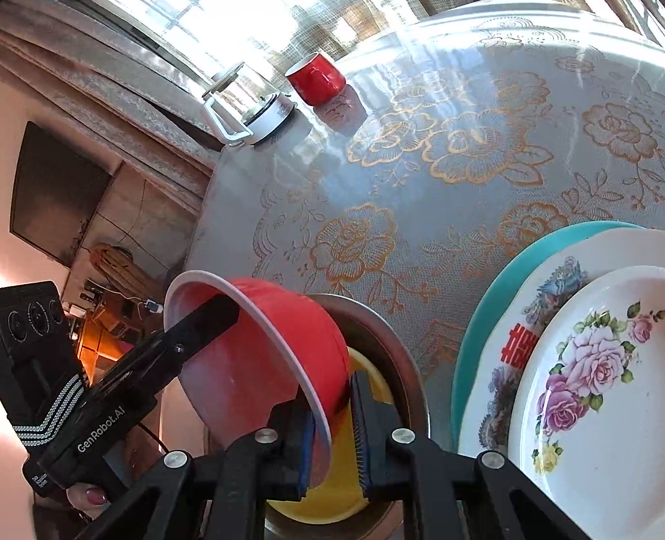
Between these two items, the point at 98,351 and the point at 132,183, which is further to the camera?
the point at 98,351

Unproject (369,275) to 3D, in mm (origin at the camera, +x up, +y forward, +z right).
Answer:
(-5, 241, 30)

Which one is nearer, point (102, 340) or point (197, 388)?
point (197, 388)

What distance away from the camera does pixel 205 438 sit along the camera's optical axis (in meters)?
0.261

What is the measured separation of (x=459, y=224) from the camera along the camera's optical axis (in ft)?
0.700

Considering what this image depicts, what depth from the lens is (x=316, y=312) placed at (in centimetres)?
11.6

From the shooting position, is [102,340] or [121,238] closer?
[121,238]

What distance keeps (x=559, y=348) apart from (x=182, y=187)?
1.314 metres

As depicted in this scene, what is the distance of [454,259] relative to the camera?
20.2cm

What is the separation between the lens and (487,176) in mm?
217

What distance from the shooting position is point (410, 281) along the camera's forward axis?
21.6cm

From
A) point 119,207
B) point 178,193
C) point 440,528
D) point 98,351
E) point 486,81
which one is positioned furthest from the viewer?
point 98,351

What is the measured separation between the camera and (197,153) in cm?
89.5

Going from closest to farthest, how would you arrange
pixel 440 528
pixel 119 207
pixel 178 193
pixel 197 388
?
pixel 440 528 → pixel 197 388 → pixel 178 193 → pixel 119 207

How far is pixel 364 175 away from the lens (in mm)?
311

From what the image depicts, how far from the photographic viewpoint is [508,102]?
240mm

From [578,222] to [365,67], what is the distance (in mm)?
509

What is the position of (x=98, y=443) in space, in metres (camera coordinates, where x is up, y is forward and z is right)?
(-0.067, 0.075, -0.096)

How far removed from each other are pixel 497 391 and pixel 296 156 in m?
0.417

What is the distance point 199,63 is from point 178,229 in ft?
3.000

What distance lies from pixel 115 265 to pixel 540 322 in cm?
198.1

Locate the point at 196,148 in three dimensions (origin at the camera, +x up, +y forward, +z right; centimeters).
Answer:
(43.0, 88.6, -46.7)

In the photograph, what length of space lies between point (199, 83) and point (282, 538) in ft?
3.735
